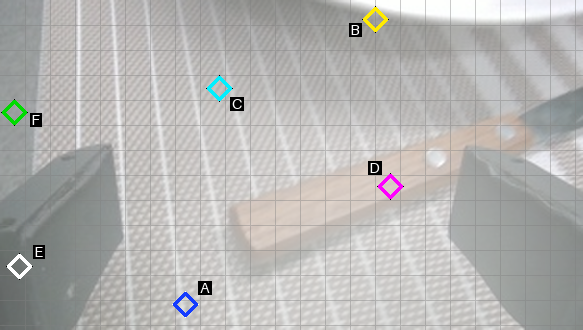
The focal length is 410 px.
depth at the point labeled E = 5.8 centimetres
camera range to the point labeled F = 84.5 centimetres
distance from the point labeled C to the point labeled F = 91.2 centimetres
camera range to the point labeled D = 11.6 centimetres
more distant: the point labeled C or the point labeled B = the point labeled B
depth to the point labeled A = 10.4 centimetres
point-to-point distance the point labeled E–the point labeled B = 15.2 centimetres
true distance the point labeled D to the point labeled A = 6.3 centimetres
